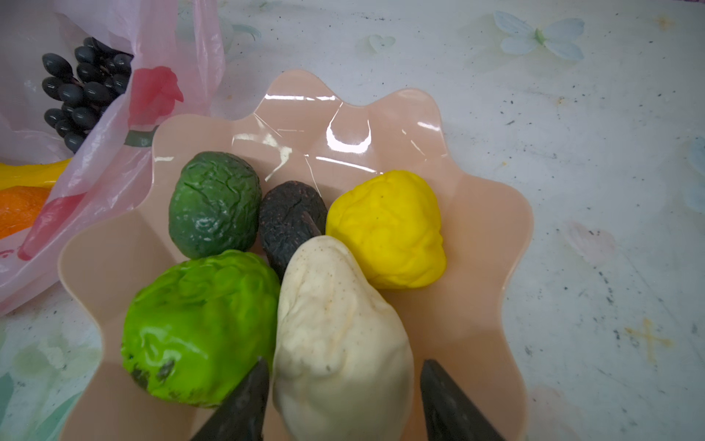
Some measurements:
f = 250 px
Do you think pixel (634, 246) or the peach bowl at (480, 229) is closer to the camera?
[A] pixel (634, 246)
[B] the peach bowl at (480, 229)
B

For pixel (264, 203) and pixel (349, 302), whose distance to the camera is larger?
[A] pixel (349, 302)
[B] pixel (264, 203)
B

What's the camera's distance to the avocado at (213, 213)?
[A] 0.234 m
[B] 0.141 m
B

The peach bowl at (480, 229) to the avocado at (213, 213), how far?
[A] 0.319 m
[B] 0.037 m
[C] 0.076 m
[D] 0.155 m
D

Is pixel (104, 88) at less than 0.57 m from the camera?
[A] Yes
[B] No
A

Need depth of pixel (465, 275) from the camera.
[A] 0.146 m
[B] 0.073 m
A

